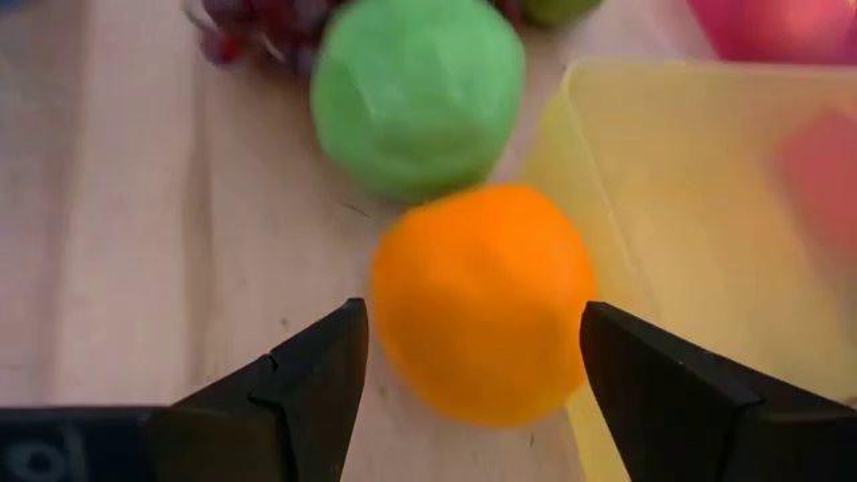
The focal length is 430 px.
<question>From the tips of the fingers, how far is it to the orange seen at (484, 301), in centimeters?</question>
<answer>0.5 centimeters.</answer>
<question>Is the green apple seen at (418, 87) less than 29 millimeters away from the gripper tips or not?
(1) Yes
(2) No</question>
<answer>2</answer>
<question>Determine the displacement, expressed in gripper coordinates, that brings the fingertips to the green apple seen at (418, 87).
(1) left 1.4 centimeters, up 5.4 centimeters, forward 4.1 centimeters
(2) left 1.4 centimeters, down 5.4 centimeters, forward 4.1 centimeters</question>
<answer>1</answer>
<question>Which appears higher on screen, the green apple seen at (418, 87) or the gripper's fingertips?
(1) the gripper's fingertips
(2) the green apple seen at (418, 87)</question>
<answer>2</answer>
